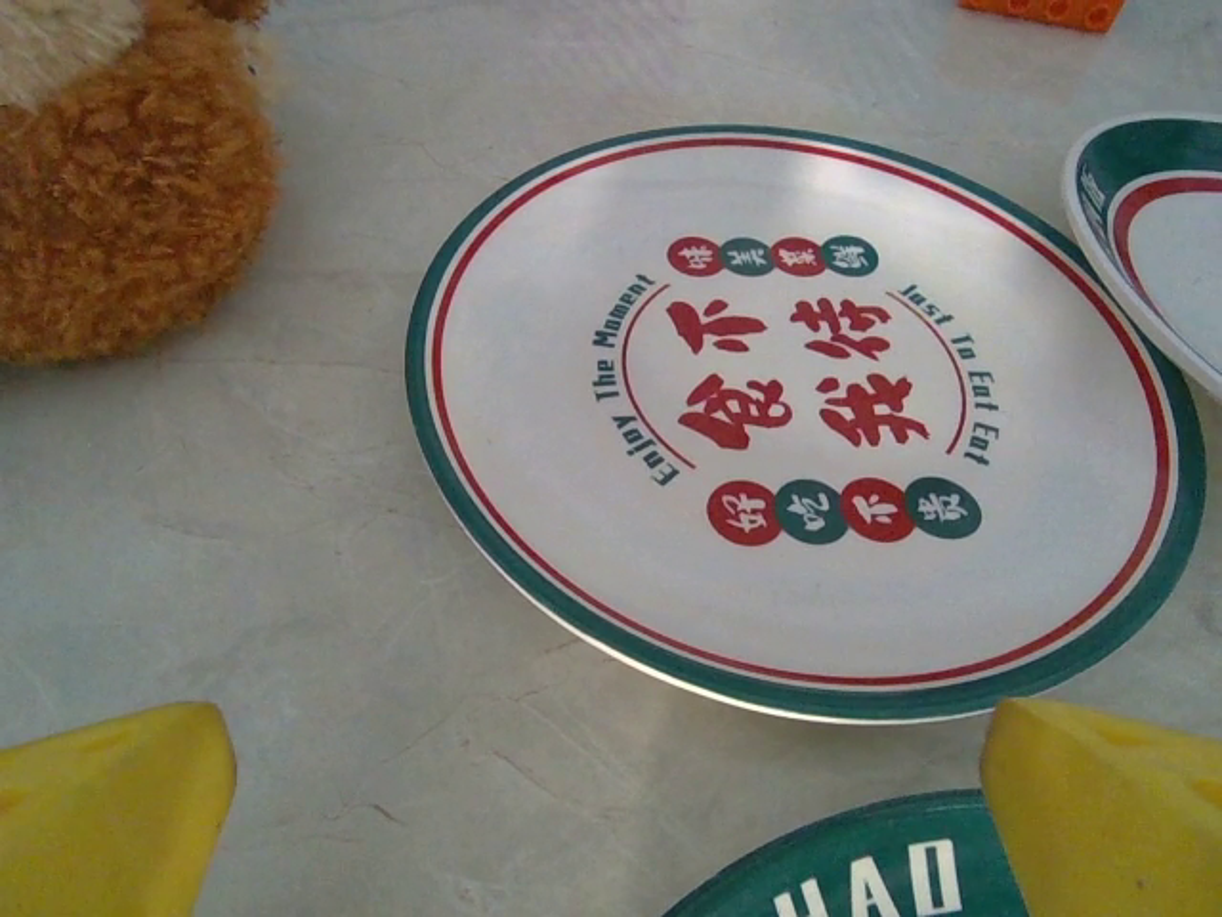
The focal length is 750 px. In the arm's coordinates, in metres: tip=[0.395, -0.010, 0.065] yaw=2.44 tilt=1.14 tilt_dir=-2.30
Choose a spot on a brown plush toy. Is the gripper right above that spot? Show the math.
Brown plush toy: pixel (113, 172)
Where the gripper would land: (590, 833)
Offset right in the image ≈ -0.101 m
Offset up in the image ≈ 0.110 m
Image right, in the arm's axes = (cos(yaw), sin(yaw)) = (cos(2.44), sin(2.44)) = (-0.764, 0.645)
Image up, in the arm's axes = (-sin(yaw), cos(yaw)) = (-0.645, -0.764)
Move = offset right × image right + offset up × image up = -0.101 × (-0.764, 0.645) + 0.110 × (-0.645, -0.764) = (0.006, -0.149) m
New position = tip + move = (0.395, -0.010) + (0.006, -0.149) = (0.401, -0.159) m
Length of the move = √(0.006² + (-0.149)²) = 0.149 m
Lined up (within 0.02 m)? 0.149 ≥ 0.02, so no
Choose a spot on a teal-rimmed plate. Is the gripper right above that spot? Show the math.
Teal-rimmed plate: pixel (804, 409)
Where the gripper would land: (590, 833)
Offset right in the image ≈ 0.050 m
Offset up in the image ≈ 0.094 m
Image right, in the arm's axes = (cos(yaw), sin(yaw)) = (cos(2.44), sin(2.44)) = (-0.764, 0.645)
Image up, in the arm's axes = (-sin(yaw), cos(yaw)) = (-0.645, -0.764)
Move = offset right × image right + offset up × image up = 0.050 × (-0.764, 0.645) + 0.094 × (-0.645, -0.764) = (-0.099, -0.040) m
New position = tip + move = (0.395, -0.010) + (-0.099, -0.040) = (0.296, -0.050) m
Length of the move = √((-0.099)² + (-0.040)²) = 0.107 m
Lined up (within 0.02 m)? 0.107 ≥ 0.02, so no
